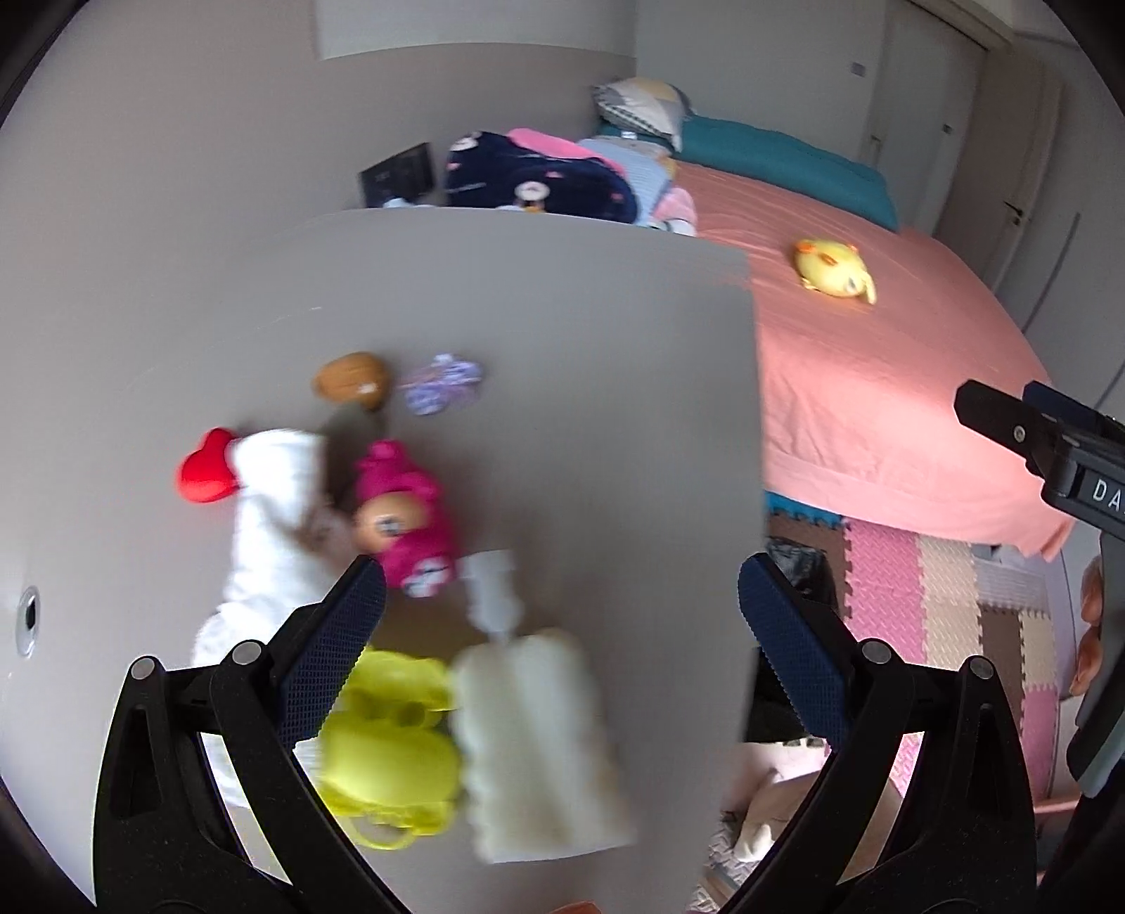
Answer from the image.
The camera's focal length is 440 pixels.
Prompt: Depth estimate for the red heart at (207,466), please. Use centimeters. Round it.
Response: 18

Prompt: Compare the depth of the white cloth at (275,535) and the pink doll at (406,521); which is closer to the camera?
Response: white cloth

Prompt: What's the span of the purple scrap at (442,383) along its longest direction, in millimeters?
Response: 47

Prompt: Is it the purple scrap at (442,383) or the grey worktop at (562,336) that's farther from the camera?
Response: grey worktop

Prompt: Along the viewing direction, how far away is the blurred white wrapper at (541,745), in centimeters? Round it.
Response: 11

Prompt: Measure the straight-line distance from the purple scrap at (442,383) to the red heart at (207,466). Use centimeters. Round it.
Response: 15

